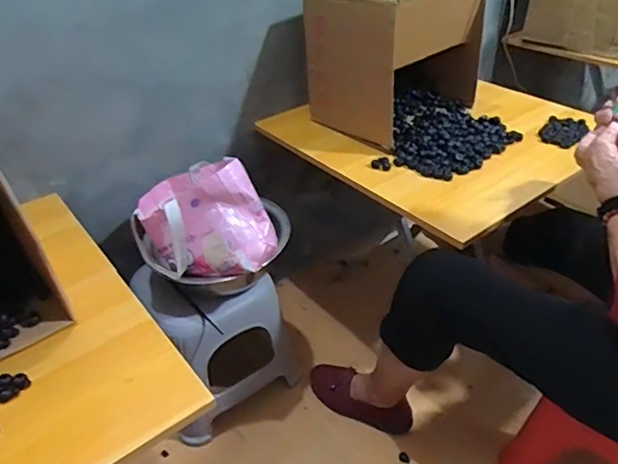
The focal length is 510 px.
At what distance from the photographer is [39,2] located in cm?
80.9

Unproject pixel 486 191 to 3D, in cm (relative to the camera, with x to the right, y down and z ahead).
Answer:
(32.4, -7.4, 93.6)

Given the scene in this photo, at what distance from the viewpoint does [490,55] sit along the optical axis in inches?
66.66

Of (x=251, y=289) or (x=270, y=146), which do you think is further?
(x=270, y=146)

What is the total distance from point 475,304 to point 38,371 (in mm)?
665

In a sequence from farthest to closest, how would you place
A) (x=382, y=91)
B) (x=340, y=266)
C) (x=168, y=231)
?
(x=340, y=266) > (x=382, y=91) > (x=168, y=231)

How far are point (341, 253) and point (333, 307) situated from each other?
165mm

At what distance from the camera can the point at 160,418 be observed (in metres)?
0.556

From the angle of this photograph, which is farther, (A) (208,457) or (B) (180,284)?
(A) (208,457)

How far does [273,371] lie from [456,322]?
0.440 m

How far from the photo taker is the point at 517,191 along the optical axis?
93.2 cm

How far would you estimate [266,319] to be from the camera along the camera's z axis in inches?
41.64

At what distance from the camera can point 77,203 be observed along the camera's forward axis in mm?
968

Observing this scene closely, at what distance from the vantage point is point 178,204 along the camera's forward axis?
87.6 cm

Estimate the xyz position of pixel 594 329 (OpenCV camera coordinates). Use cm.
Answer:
(43.9, 15.0, 79.2)

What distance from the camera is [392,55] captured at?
0.955 metres

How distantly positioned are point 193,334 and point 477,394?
64.8cm

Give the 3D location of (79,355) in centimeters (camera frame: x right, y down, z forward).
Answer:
(-28.9, 15.6, 64.1)

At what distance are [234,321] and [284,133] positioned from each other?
1.383 ft

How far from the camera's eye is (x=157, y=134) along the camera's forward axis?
104.6 centimetres

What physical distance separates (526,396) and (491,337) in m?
0.340

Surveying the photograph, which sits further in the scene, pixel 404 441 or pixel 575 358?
pixel 404 441

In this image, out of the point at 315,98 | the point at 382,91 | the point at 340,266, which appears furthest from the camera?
the point at 340,266
